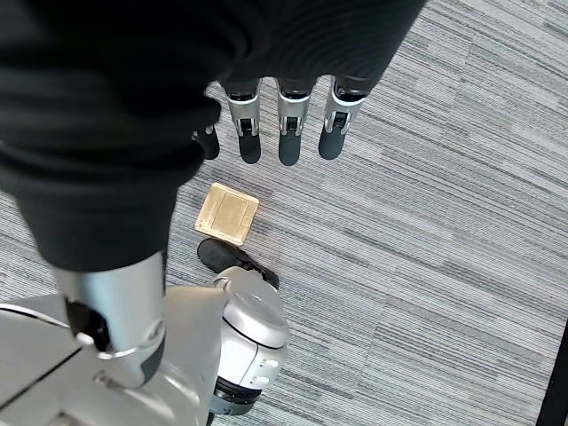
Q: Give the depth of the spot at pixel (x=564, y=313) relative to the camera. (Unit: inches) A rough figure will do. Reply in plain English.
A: The spot at pixel (x=564, y=313) has a depth from the camera of 25 inches.
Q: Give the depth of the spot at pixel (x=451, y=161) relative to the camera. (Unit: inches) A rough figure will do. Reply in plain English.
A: The spot at pixel (x=451, y=161) has a depth from the camera of 25 inches.
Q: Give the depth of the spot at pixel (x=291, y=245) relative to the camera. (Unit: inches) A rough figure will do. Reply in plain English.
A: The spot at pixel (x=291, y=245) has a depth from the camera of 23 inches.
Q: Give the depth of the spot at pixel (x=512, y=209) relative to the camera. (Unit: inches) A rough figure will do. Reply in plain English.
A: The spot at pixel (x=512, y=209) has a depth from the camera of 25 inches.
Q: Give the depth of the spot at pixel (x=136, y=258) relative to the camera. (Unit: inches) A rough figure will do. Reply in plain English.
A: The spot at pixel (x=136, y=258) has a depth from the camera of 4 inches.
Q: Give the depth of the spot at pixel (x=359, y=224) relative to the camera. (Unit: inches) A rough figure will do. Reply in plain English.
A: The spot at pixel (x=359, y=224) has a depth from the camera of 24 inches.
